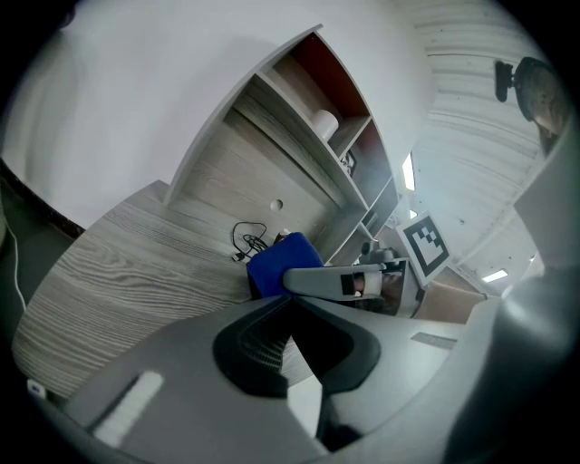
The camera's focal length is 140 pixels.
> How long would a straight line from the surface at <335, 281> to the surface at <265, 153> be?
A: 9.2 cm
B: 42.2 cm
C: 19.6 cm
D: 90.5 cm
B: 42.2 cm
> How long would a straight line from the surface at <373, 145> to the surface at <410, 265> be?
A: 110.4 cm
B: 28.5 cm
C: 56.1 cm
C: 56.1 cm
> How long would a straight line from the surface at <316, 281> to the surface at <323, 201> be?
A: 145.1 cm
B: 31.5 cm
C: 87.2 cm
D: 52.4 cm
D: 52.4 cm
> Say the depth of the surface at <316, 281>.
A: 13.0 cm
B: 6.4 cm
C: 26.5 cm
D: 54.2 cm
A: 13.0 cm
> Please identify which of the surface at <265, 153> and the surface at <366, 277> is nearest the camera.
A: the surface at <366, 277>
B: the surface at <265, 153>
A: the surface at <366, 277>
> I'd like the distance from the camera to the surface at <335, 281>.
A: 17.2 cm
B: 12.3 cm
B: 12.3 cm
